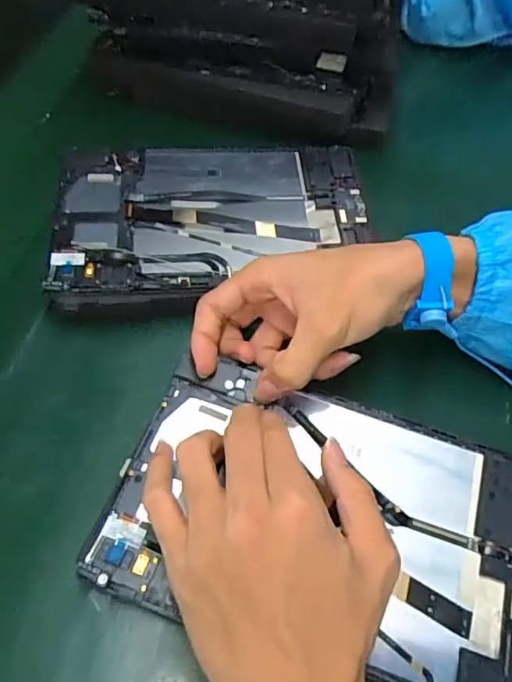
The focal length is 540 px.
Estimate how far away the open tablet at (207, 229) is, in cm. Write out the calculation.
Endpoints: (51, 235), (368, 217)
Actual size ≈ 24.9 cm
Apparent size = √((368 − 51)² + (235 − 217)²) = 318 px
Depth = focal length × actual size ÷ apparent size = 540 × 24.9 ÷ 318 = 42.3 cm
